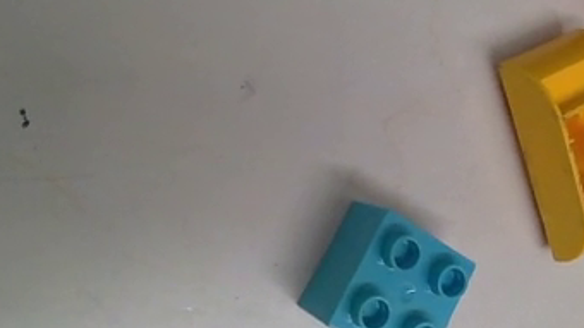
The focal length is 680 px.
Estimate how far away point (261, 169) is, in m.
0.17
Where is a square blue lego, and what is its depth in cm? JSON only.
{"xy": [385, 287], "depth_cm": 16.5}
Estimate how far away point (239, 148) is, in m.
0.17
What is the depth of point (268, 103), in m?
0.17
